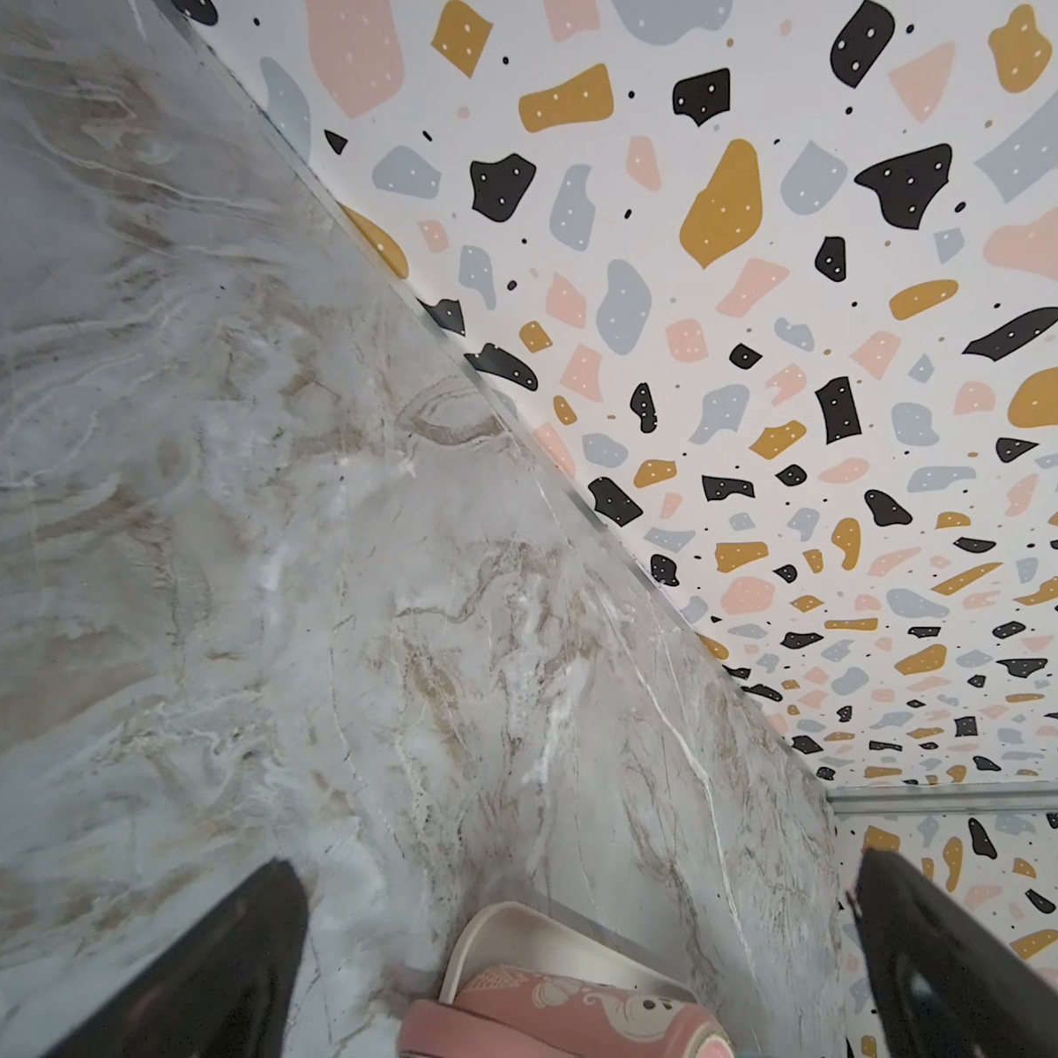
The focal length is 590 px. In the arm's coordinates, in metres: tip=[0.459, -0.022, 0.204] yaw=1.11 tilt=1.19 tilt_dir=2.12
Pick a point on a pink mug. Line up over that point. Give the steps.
Pink mug: at (573, 1016)
Where the gripper would land: (110, 880)
Offset right in the picture ≈ 0.162 m
Offset up in the picture ≈ -0.052 m
Picture right, in the arm's axes = (cos(yaw), sin(yaw)) = (cos(1.11), sin(1.11)) = (0.445, 0.896)
Picture up, in the arm's axes = (-sin(yaw), cos(yaw)) = (-0.896, 0.445)
Move = offset right × picture right + offset up × picture up = 0.162 × (0.445, 0.896) + (-0.052) × (-0.896, 0.445) = (0.119, 0.122) m
New position = tip + move = (0.459, -0.022) + (0.119, 0.122) = (0.578, 0.100) m
Length of the move = √(0.119² + 0.122²) = 0.170 m
Lined up to begin with (within 0.02 m)? 0.170 ≥ 0.02, so no
